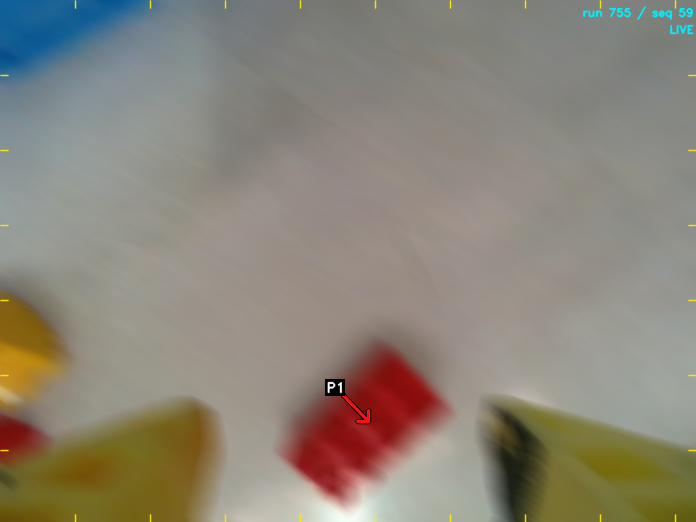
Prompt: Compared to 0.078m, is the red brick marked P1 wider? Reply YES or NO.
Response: NO

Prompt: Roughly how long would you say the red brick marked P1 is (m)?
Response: 0.06

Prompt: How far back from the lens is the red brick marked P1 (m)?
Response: 0.17

